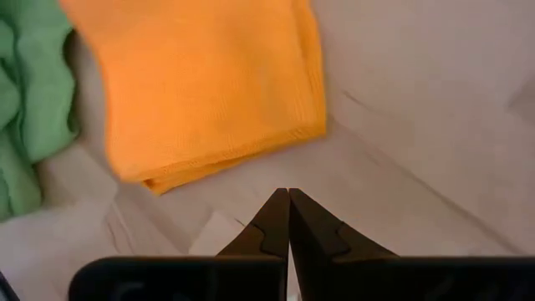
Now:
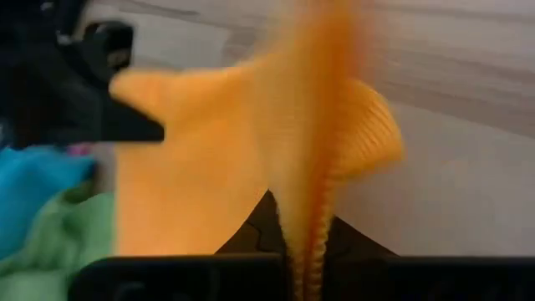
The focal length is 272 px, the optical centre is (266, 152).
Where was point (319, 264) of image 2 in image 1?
on the gripper
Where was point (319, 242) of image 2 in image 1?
on the gripper
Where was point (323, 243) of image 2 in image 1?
on the gripper
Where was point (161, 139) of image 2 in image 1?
out of view
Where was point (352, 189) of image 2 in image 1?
out of view
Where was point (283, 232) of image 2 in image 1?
on the gripper
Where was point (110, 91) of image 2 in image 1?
out of view
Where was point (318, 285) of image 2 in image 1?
on the gripper
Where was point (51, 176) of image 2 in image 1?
out of view
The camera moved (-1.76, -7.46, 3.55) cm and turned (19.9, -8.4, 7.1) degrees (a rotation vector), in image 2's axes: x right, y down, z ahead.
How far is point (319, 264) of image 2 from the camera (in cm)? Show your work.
Same point in image 1: it moves with the camera, so can't triangulate
Depth by eye ≈ 6.9 cm
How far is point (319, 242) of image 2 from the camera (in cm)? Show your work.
Same point in image 1: it moves with the camera, so can't triangulate
Depth by eye ≈ 6.9 cm
